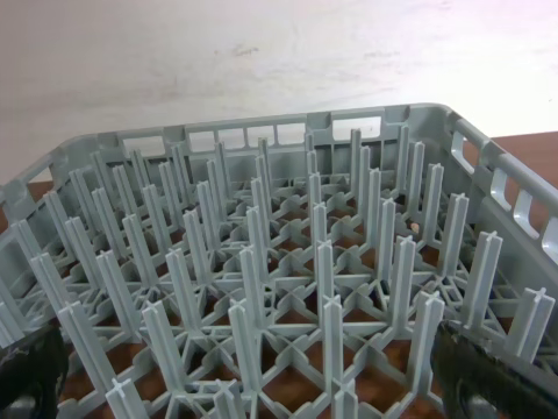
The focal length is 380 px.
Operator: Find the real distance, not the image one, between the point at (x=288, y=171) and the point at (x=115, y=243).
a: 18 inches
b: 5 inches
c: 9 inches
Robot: c
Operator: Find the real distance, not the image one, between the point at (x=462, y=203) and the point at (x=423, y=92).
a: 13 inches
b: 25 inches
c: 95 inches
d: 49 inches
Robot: a
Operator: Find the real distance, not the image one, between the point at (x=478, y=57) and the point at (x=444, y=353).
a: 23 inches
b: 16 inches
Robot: a
